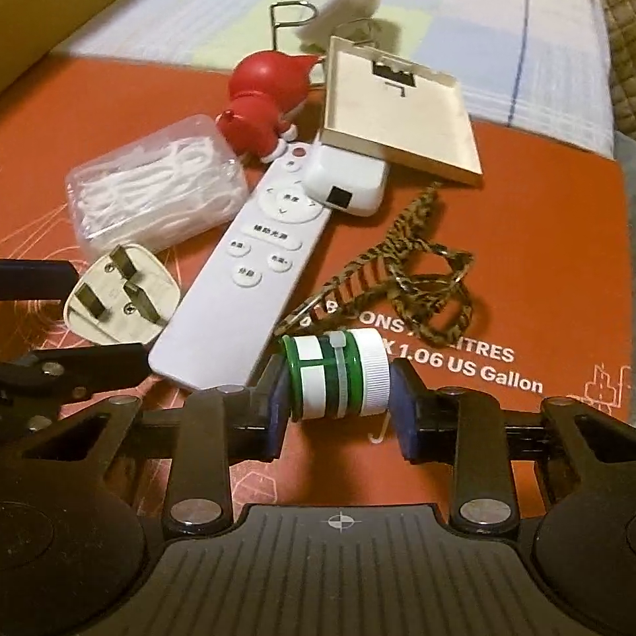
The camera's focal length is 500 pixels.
**Question:** If a level laser beam moves downward across the image from its top, which of the white adapter or the small green-and-white bottle at <335, 376> does it cross first?
**Answer:** the white adapter

**Question:** Comparing closeness to the camera, which of these claims is a mistake: the white adapter is nearer or the small green-and-white bottle at <335, 376> is nearer?
**Answer:** the white adapter is nearer

